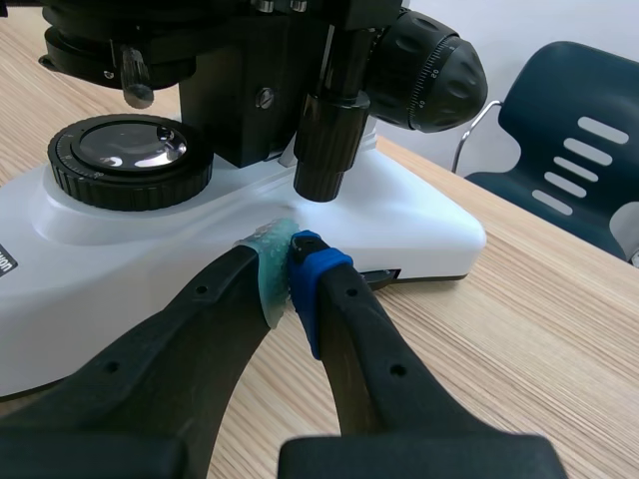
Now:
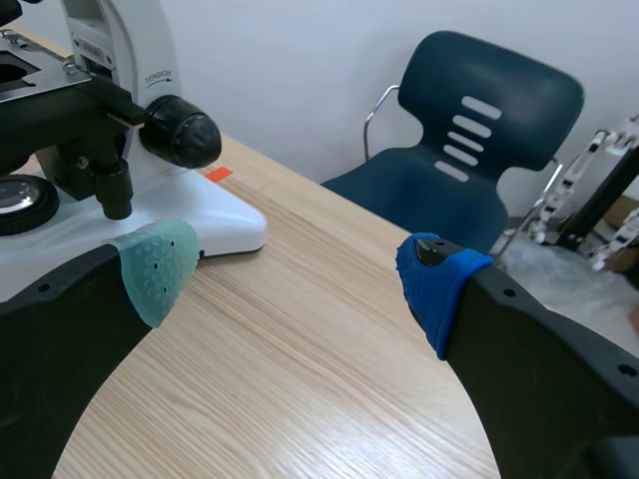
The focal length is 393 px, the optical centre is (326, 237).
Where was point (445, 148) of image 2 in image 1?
[547, 175]
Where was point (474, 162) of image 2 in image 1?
[582, 193]
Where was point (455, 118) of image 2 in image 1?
[567, 141]
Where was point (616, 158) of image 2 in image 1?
out of view
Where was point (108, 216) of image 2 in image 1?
[301, 192]
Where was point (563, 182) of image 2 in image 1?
out of view
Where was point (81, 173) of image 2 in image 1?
[257, 117]
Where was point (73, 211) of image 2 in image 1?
[233, 183]
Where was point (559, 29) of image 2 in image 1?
out of view
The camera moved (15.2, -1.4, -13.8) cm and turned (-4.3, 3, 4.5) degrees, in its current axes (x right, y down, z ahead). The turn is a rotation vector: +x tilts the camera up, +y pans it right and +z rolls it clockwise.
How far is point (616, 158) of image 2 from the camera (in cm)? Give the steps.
Match in image 1: out of view, so can't triangulate
Estimated depth ≈ 136.2 cm
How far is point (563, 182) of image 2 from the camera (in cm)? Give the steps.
Match in image 1: out of view, so can't triangulate
Estimated depth ≈ 146.5 cm
